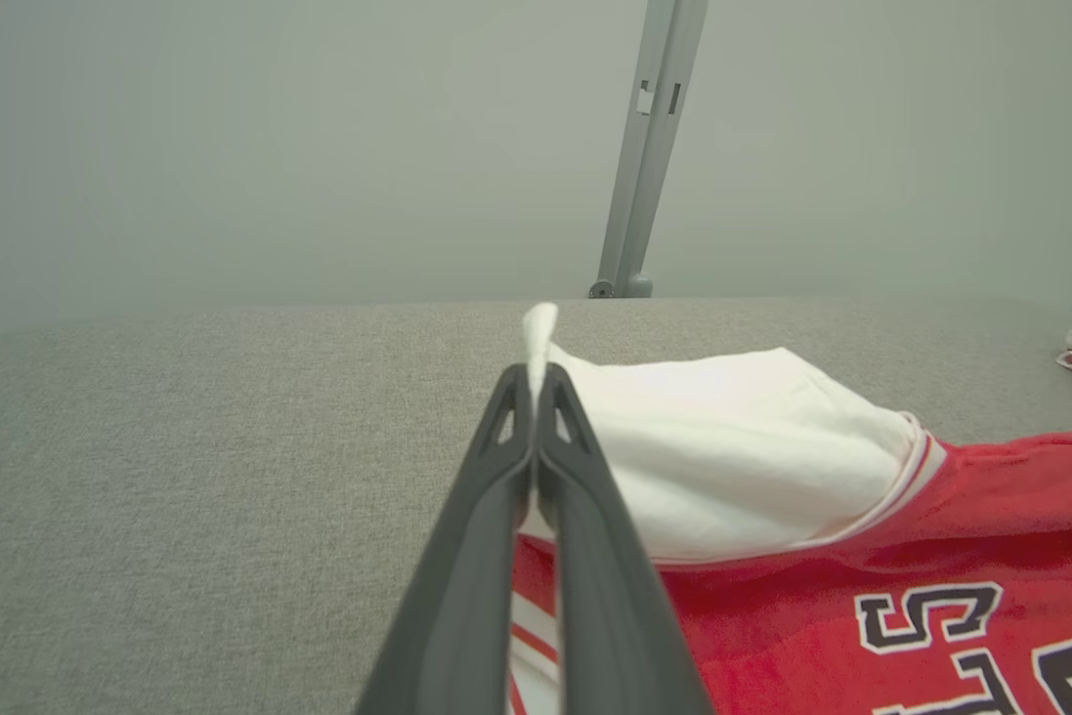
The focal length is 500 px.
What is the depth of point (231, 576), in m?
0.18
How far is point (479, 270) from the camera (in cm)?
65.3
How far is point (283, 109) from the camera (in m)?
0.50
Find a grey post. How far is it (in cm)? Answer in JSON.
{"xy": [646, 143], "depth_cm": 58.1}
